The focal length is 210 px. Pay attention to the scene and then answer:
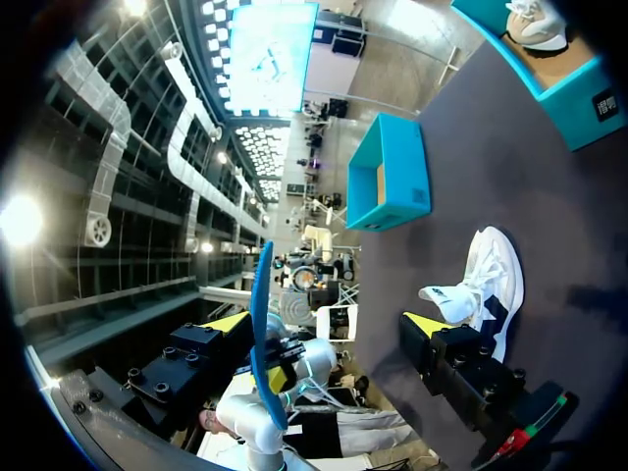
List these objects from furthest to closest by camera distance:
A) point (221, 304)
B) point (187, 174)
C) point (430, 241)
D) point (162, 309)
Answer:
point (221, 304) > point (187, 174) > point (162, 309) > point (430, 241)

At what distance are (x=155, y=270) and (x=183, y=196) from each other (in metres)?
2.128

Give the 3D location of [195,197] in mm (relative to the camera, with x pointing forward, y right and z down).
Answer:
(4848, -3695, -1222)

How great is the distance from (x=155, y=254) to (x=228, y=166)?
154.68 inches

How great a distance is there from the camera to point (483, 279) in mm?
236

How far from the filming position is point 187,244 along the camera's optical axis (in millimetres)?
4749

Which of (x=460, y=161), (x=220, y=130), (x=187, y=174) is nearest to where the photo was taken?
(x=460, y=161)

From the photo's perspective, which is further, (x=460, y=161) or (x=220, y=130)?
(x=220, y=130)

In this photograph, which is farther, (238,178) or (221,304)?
(238,178)

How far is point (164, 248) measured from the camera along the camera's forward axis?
4.107 m

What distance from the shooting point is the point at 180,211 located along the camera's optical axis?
4531mm

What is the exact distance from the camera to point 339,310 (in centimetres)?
251.2

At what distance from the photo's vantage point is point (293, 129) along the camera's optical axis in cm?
638.5

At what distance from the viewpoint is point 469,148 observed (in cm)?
34.4

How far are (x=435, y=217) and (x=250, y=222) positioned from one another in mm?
7152

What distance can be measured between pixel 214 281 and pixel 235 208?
2.639 metres

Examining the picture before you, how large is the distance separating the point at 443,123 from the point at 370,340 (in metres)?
0.862

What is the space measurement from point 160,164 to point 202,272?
3528mm

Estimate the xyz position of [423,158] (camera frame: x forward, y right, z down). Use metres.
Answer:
(0.518, 0.275, -0.239)

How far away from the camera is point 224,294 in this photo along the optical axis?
17.957ft

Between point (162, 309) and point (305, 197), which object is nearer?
point (162, 309)

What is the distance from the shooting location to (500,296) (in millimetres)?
223

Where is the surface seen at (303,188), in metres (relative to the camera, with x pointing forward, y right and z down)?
(6.611, -0.793, -1.723)
